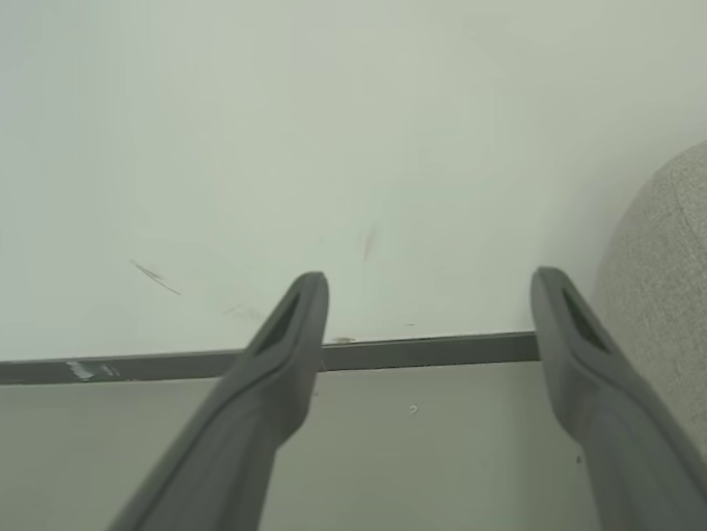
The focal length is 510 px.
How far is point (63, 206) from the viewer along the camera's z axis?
0.562m

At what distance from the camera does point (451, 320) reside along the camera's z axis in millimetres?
572

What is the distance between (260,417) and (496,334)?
0.529 meters

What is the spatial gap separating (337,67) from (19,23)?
0.262 m

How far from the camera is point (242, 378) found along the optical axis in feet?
0.268

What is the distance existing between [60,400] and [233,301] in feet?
1.098

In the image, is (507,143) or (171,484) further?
(507,143)

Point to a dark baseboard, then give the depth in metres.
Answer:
[412,353], 0.616 metres

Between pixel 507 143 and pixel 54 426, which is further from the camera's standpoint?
pixel 54 426

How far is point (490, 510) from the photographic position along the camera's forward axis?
476 mm

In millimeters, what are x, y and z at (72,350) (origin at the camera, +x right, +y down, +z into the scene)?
(-376, 115, 732)

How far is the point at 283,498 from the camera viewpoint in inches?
21.40

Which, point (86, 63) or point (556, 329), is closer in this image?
point (556, 329)

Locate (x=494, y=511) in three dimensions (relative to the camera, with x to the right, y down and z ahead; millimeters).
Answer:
(134, 232, 475)

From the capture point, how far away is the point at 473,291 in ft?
1.763

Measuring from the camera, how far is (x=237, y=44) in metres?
0.411

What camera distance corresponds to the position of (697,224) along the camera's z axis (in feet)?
0.741

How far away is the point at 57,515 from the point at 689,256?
67.8 cm
